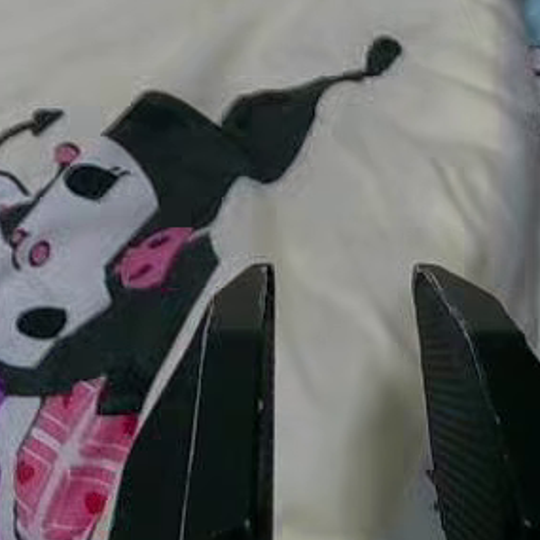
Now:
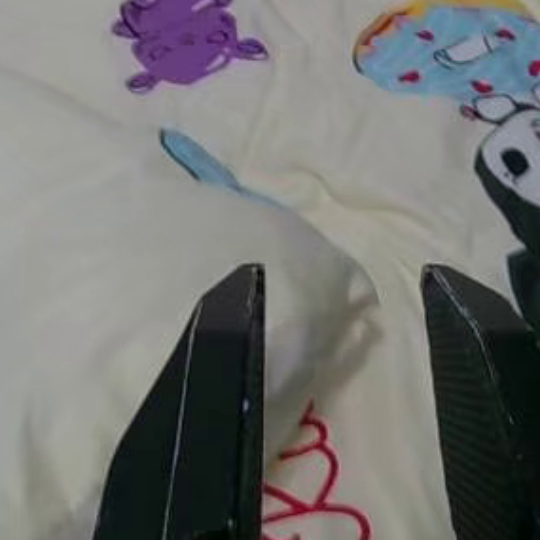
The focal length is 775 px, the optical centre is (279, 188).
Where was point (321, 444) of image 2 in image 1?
hidden
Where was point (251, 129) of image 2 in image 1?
hidden
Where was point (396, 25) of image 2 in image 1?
out of view
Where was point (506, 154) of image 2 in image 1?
out of view
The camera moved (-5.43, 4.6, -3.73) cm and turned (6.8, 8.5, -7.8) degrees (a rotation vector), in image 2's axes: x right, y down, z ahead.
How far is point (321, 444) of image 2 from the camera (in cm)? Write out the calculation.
Same point in image 1: hidden, so can't triangulate
Depth: about 33.0 cm
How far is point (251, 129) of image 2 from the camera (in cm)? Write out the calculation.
Same point in image 1: hidden, so can't triangulate
Depth: about 47.9 cm
